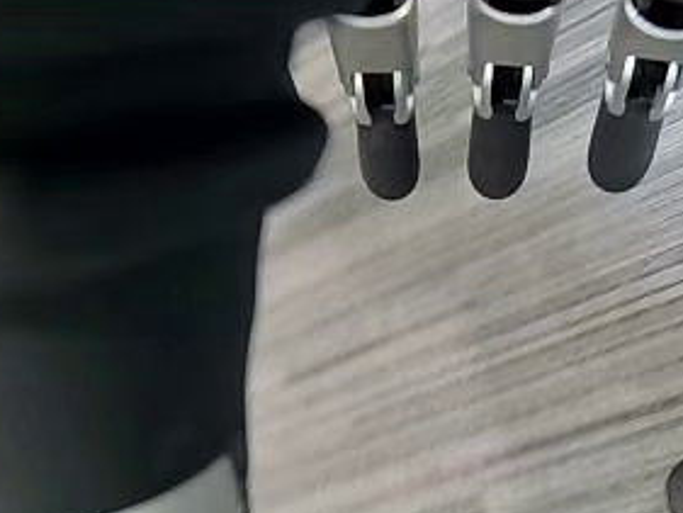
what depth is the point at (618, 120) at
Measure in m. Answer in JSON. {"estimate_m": 0.152}
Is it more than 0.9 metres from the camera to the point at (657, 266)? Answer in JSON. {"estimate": false}
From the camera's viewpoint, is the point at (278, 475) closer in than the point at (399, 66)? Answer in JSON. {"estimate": false}
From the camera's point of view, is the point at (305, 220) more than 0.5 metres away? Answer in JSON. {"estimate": true}
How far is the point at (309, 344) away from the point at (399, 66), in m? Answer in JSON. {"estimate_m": 0.518}
